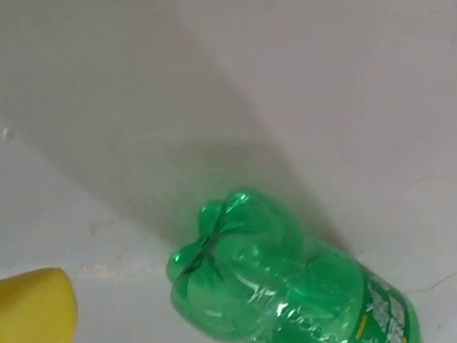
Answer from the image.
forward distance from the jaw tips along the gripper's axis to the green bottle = 69 millimetres.
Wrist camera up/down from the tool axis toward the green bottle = Down.
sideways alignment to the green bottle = 3 millimetres to the right.
